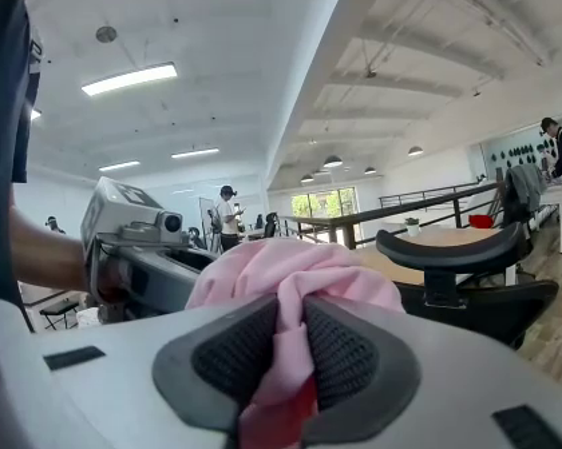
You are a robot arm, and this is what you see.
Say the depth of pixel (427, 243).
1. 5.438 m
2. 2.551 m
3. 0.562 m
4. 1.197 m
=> 4.
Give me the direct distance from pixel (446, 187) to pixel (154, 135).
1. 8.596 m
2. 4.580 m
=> 1.
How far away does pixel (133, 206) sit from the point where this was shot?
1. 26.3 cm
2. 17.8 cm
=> 2.
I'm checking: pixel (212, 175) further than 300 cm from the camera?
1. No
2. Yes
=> 2.
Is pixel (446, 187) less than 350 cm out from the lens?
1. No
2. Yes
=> 1.
